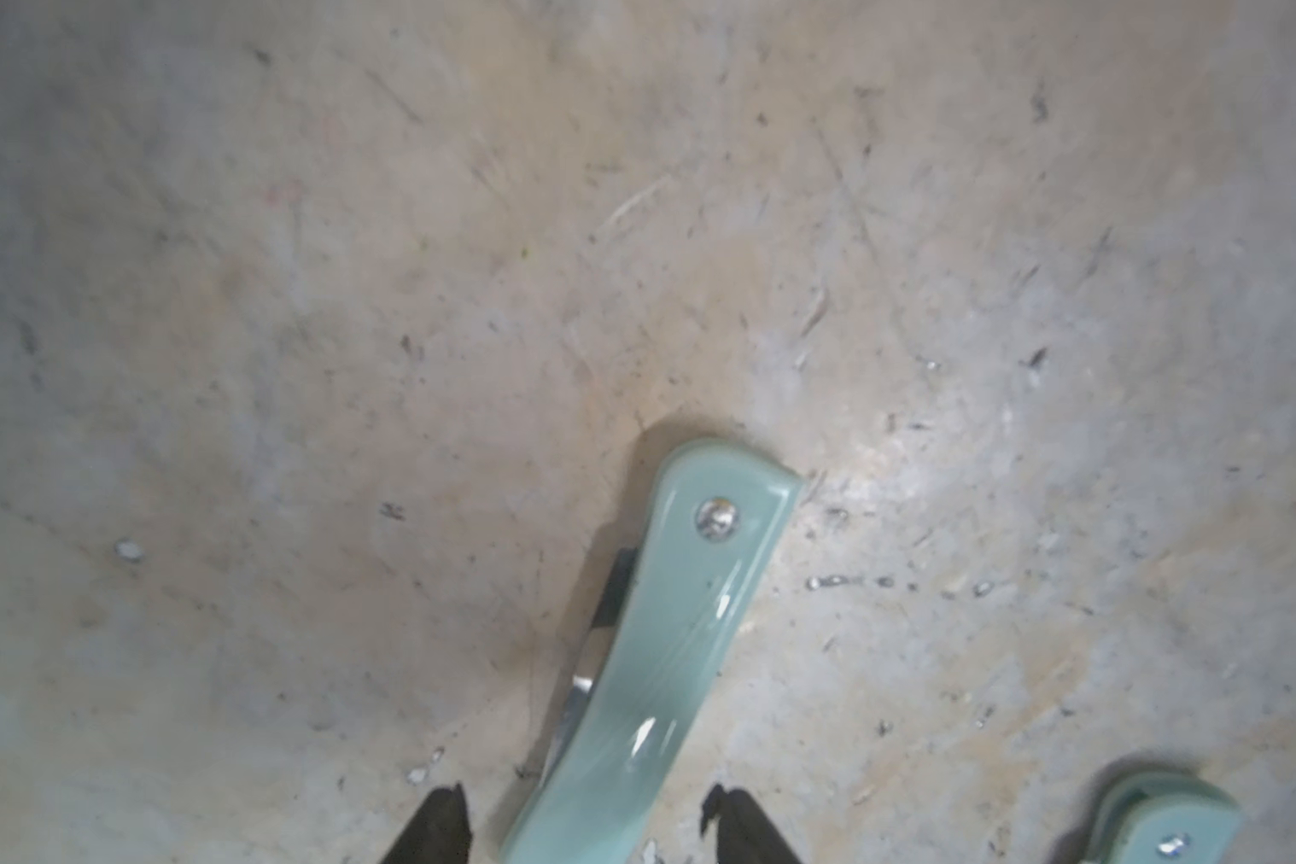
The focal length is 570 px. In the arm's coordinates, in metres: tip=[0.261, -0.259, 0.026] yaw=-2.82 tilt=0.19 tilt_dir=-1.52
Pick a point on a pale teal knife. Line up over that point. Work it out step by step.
Pale teal knife: pixel (657, 675)
Going straight down, the gripper lands at: (568, 753)
Gap right in the picture ≈ 0.016 m
Gap up in the picture ≈ 0.016 m
Picture right, in the arm's axes = (cos(yaw), sin(yaw)) = (cos(-2.82), sin(-2.82)) = (-0.949, -0.316)
Picture up, in the arm's axes = (-sin(yaw), cos(yaw)) = (0.316, -0.949)
Move = gap right × picture right + gap up × picture up = 0.016 × (-0.949, -0.316) + 0.016 × (0.316, -0.949) = (-0.010, -0.020) m
New position = tip + move = (0.261, -0.259) + (-0.010, -0.020) = (0.251, -0.279) m
Distance to move = √((-0.010)² + (-0.020)²) = 0.022 m
Lined up before moving (within 0.02 m)? 0.022 ≥ 0.02, so no
